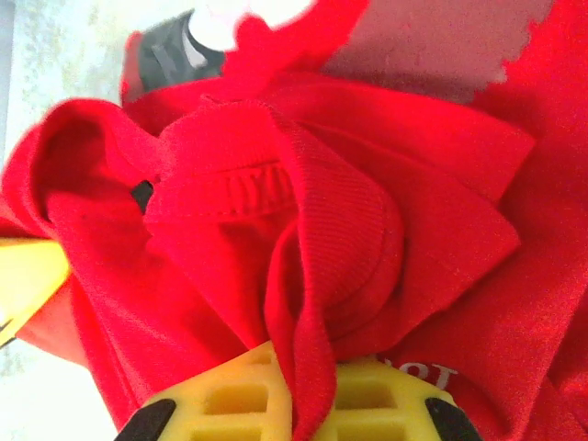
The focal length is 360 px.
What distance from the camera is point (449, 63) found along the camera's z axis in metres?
0.11

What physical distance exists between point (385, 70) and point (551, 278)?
81 millimetres

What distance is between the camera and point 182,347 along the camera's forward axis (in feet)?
0.32

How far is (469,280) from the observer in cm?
7.8

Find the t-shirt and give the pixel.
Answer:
(312,276)

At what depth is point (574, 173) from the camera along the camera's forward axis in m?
0.09

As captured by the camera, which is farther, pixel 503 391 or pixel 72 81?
pixel 72 81

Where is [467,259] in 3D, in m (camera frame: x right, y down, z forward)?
(0.038, 0.008, 0.079)

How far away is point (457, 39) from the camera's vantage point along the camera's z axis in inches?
4.23

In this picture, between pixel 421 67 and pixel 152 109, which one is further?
pixel 152 109

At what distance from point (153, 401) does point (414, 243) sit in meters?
0.06

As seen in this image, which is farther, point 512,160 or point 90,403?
point 90,403

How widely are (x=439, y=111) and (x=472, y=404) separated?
6.9cm

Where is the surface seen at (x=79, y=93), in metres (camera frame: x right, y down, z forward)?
(-0.204, -0.125, 0.340)

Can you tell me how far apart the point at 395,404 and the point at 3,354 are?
0.59m

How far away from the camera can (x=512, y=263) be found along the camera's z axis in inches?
3.19

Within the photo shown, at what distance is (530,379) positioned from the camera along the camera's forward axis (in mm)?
73

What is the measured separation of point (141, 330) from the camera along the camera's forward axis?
0.10 meters
